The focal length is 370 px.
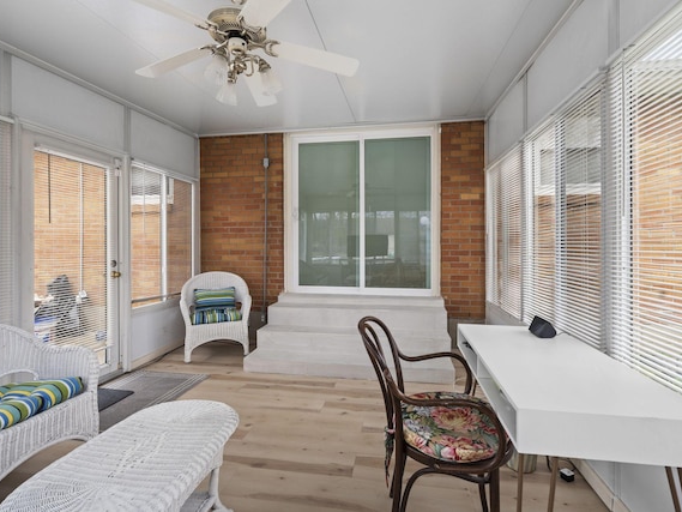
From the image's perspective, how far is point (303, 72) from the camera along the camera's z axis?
304 cm

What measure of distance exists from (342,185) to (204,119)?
1771mm

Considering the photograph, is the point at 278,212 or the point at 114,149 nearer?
the point at 114,149

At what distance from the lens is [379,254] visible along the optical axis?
14.8ft

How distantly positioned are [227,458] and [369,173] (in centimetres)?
338

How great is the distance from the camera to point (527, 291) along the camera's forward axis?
288cm

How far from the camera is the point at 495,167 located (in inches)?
150

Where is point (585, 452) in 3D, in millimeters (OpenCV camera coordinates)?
(696, 559, 1031)

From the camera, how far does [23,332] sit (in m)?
2.22

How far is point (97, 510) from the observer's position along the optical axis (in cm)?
114

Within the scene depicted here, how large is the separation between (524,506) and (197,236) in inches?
175

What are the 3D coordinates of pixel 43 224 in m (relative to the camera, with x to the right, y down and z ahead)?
(-2.37, -0.25, 2.95)

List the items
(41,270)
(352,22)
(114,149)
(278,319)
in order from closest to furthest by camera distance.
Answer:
(352,22), (41,270), (114,149), (278,319)

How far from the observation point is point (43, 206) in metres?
2.96

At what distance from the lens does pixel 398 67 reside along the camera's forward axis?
296 cm

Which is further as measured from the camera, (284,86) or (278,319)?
(278,319)

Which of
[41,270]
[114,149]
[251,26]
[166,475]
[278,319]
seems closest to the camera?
[166,475]

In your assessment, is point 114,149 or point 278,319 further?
point 278,319

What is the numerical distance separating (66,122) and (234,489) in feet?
10.3

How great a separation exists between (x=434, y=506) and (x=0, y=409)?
213cm

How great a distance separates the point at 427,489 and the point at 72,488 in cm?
157

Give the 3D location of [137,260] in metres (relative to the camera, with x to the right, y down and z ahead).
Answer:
(-2.15, 0.05, 3.91)

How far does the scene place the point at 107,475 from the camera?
4.33 ft
